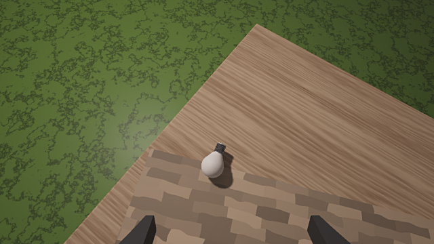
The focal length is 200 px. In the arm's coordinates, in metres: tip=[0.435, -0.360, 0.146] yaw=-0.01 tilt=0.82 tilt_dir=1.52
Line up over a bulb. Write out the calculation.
Bulb: at (214, 162)
Where the gripper would land, going straight down: (222, 216)
Gap right in the picture ≈ -0.010 m
Gap up in the picture ≈ 0.053 m
Picture right, in the arm's axes = (cos(yaw), sin(yaw)) = (cos(-0.01), sin(-0.01)) = (1.000, -0.010)
Picture up, in the arm's axes = (-sin(yaw), cos(yaw)) = (0.010, 1.000)
Move = gap right * picture right + gap up * picture up = -0.010 * (1.000, -0.010) + 0.053 * (0.010, 1.000) = (-0.009, 0.053) m
Target = tip + move = (0.435, -0.360) + (-0.009, 0.053) = (0.426, -0.307) m
Length of the move = sqrt((-0.009)^2 + 0.053^2) = 0.054 m
Lined up to begin with (within 0.02 m)? 0.054 >= 0.02, so no
